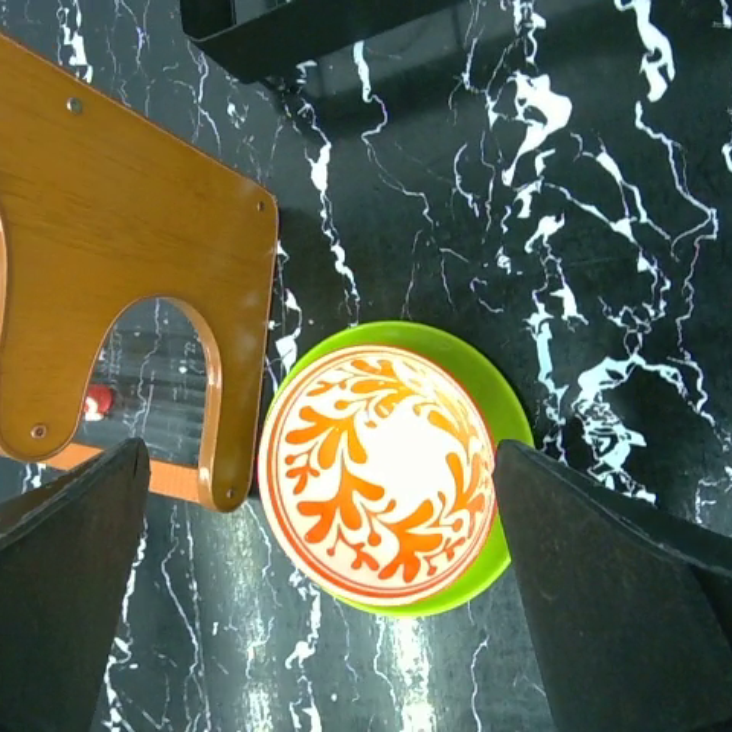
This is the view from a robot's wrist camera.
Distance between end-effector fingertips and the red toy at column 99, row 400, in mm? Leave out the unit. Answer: 275
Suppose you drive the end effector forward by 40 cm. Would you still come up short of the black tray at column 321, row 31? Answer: No
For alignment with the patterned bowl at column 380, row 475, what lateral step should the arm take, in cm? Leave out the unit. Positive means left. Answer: -3.0
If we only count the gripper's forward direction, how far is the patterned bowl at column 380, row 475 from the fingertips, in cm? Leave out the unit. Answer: 7.7
